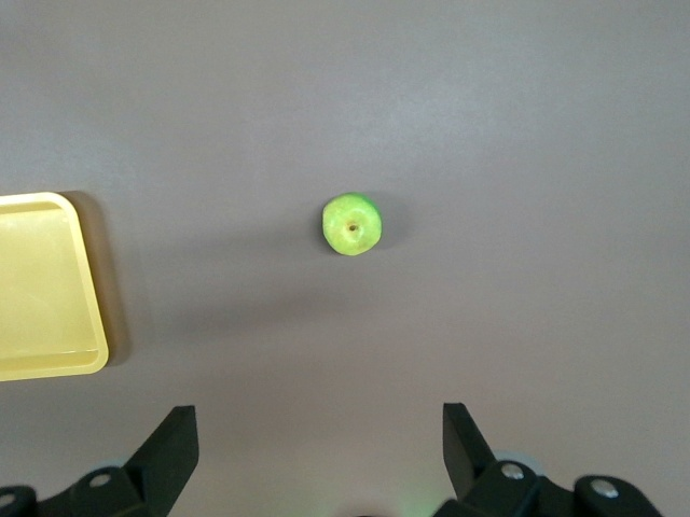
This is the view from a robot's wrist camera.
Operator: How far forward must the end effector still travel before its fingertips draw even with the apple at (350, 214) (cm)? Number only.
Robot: 35.3
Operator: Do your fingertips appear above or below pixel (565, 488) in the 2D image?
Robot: above
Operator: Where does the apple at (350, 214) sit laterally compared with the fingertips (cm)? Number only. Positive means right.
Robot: +1.8
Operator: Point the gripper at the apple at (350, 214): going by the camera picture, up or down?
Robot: up
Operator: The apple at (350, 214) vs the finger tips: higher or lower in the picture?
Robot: higher
